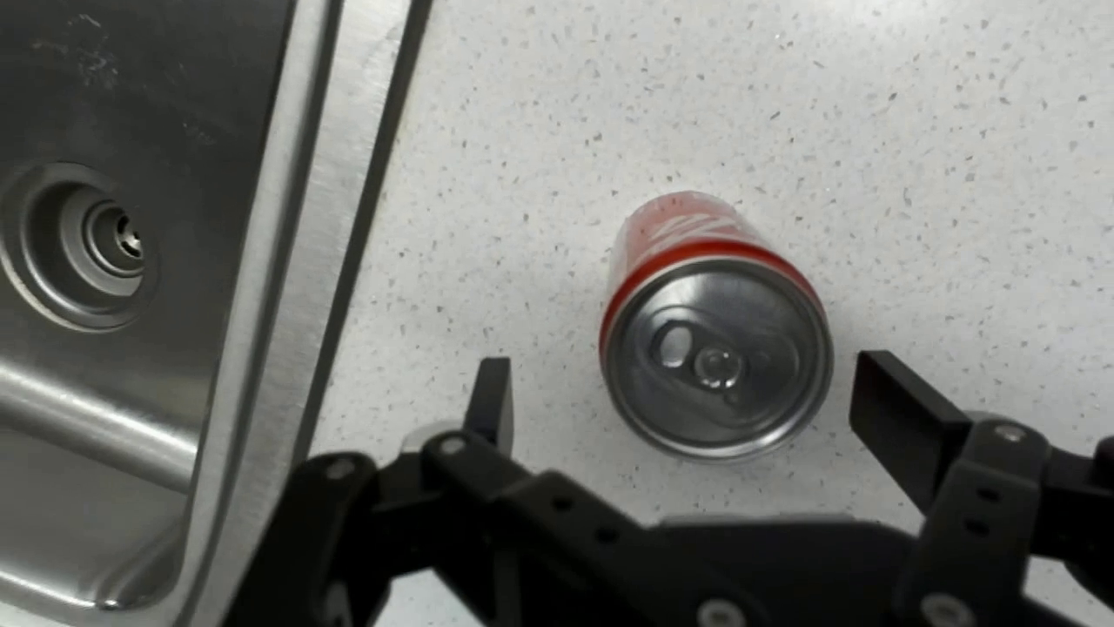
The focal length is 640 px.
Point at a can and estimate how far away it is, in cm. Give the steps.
Position in the image: (714, 329)
Endpoints: (623, 418), (781, 256)
Apparent span = √((781 - 623)² + (418 - 256)²) = 226 px
Actual span ≈ 5.6 cm
Depth = focal length × actual span / apparent span = 640 × 5.6 / 226 = 15.9 cm
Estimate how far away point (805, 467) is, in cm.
28.2
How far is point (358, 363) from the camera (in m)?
0.281
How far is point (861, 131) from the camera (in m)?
0.233
